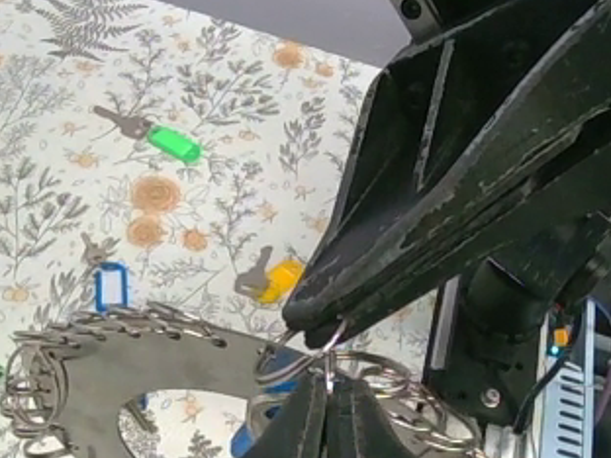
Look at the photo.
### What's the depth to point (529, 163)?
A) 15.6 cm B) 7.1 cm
A

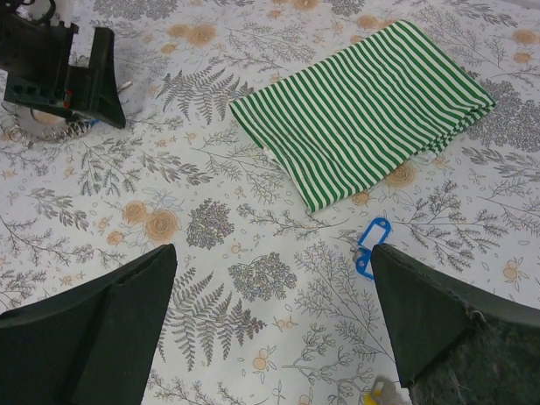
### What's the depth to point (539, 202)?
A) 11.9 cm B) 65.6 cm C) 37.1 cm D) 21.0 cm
C

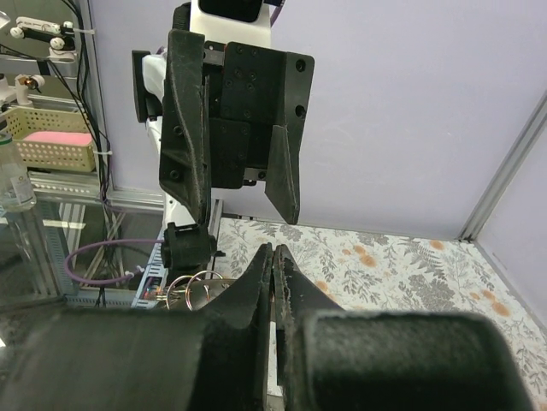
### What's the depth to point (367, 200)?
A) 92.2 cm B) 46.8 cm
A

